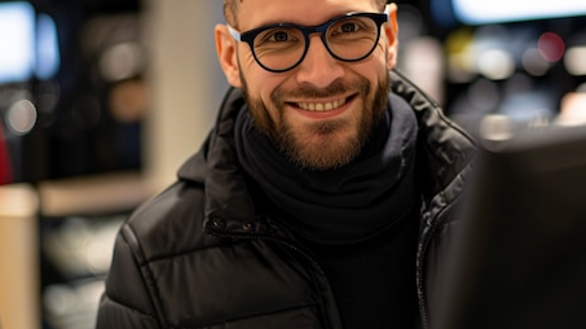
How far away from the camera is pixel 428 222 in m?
1.50

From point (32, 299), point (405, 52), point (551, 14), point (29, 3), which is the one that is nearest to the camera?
point (32, 299)

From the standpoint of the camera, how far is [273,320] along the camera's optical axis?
1.51 meters

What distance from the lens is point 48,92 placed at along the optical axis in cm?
959

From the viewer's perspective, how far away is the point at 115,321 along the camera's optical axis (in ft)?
5.20

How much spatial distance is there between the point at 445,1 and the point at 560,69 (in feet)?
5.13

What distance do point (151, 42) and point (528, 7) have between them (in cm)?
302

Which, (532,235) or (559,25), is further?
(559,25)

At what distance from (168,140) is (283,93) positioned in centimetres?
490

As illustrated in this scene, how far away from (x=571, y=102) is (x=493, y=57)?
219cm

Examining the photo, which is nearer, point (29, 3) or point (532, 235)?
point (532, 235)

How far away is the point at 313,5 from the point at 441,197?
1.16 feet

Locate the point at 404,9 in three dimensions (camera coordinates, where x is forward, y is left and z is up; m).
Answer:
(10.38, -1.18, 1.64)

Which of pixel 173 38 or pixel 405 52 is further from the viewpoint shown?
pixel 405 52

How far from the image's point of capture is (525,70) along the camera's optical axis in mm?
8818

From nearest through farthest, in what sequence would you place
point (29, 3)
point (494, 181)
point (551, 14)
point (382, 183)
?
point (494, 181) → point (382, 183) → point (29, 3) → point (551, 14)

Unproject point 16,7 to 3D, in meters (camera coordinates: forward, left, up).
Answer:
(6.26, 1.76, 1.00)

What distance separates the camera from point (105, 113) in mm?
10333

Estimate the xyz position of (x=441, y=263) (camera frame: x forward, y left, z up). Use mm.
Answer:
(1470, -222, -148)

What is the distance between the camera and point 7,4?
6400mm

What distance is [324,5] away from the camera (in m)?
1.43

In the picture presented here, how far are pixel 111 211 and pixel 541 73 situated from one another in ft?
16.2

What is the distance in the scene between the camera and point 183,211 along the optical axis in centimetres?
162
